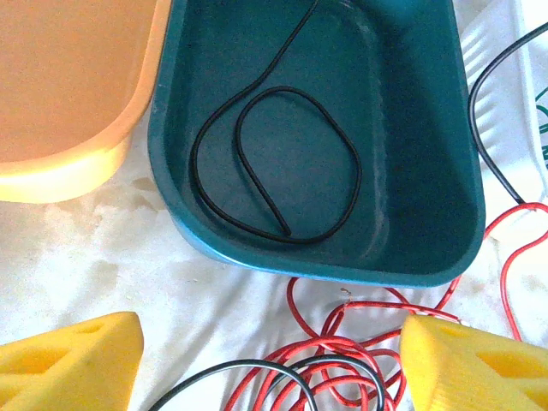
The horizontal offset in the image from the tool tip to the orange tub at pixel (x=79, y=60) is 4 inches left.
The Euclidean distance from the gripper fingertips to the teal bin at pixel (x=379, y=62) is 9 inches.
Along the camera's viewing axis, the orange tub is 7 inches out.
